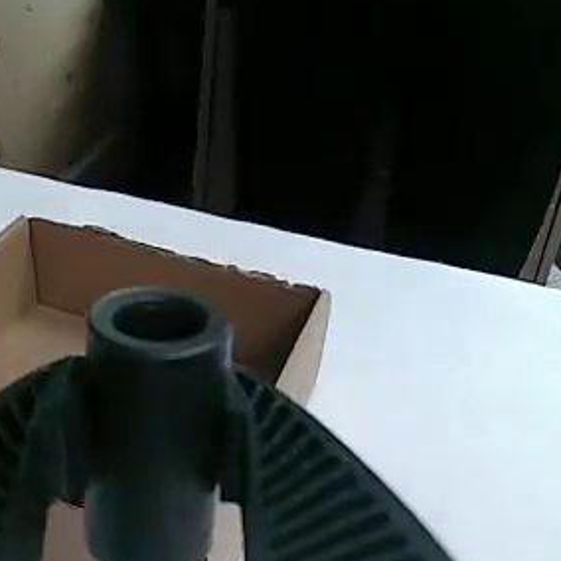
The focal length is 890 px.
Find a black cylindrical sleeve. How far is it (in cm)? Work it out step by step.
Location: (159, 423)
Endpoints: (91, 431), (229, 434)
Span in pixels = √((229 - 91)² + (434 - 431)²) = 138 px
Actual span ≈ 2.0 cm
Distance = focal length · actual span / span in pixels = 890 · 2.0 / 138 = 12.9 cm
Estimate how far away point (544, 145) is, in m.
0.88
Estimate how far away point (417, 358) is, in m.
0.42
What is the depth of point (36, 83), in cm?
130.6
